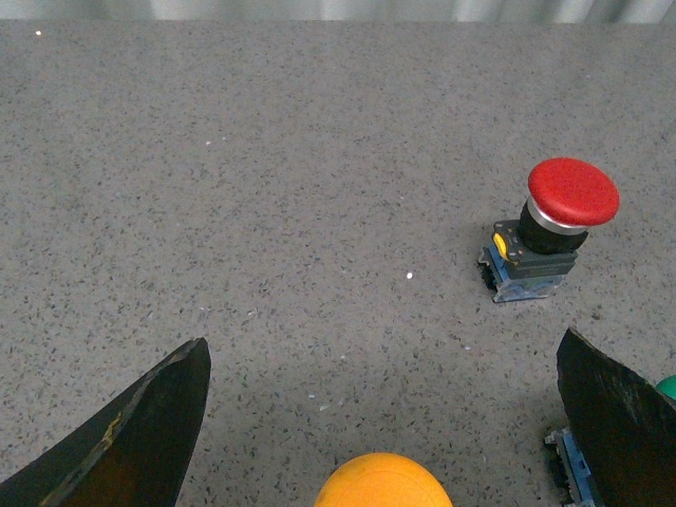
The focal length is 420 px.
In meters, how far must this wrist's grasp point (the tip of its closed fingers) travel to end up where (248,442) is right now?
0.11

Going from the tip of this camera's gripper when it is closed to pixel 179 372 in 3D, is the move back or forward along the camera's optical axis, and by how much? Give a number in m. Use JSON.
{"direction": "back", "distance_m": 0.018}

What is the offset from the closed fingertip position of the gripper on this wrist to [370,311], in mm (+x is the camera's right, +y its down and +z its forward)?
(8, 6, 122)

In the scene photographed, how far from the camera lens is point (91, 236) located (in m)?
0.24

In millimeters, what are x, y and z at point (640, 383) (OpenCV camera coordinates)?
(58, 24, 80)

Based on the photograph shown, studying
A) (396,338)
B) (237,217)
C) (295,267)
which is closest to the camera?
(396,338)

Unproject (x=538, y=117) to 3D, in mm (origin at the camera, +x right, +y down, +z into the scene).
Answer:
(163, -116, 340)

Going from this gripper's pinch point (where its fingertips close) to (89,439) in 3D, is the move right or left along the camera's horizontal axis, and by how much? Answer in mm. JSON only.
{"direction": "left", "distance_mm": 49}

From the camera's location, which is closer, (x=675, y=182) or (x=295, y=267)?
(x=295, y=267)

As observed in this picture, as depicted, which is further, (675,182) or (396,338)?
(675,182)

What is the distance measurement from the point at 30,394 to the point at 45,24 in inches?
14.55

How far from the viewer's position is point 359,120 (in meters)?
0.33

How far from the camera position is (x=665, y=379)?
0.13 m

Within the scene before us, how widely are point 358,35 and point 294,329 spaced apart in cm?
32.3

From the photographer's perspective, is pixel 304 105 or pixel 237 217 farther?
pixel 304 105

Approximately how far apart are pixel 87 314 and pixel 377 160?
0.20 metres

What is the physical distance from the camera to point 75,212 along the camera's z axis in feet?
0.83

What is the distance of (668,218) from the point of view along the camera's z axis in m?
0.28

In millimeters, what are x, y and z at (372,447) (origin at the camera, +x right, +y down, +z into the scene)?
(15, 82, 183)

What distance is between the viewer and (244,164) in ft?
0.94

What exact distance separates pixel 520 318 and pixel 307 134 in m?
0.19

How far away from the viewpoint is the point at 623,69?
1.315 feet

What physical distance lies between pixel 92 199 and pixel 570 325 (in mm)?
290

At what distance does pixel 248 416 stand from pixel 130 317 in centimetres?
8.2

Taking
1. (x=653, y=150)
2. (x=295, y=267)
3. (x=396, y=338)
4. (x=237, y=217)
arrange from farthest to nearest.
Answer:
(x=653, y=150) → (x=237, y=217) → (x=295, y=267) → (x=396, y=338)

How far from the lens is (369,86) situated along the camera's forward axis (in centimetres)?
35.6

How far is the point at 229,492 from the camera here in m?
0.17
